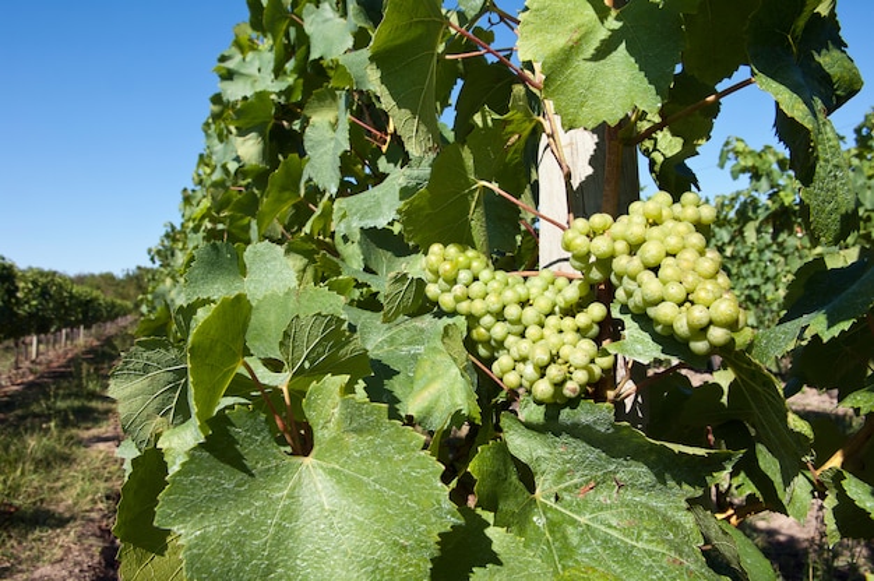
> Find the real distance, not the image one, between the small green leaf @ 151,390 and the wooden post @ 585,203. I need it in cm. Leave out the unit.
33.7
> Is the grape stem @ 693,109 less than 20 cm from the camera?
no
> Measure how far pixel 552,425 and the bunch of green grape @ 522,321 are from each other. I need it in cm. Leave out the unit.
6.7
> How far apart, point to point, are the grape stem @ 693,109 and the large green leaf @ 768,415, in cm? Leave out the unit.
19.6
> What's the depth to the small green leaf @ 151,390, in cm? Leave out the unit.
63.6
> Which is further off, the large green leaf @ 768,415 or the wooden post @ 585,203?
wooden post
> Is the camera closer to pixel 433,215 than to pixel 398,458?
no
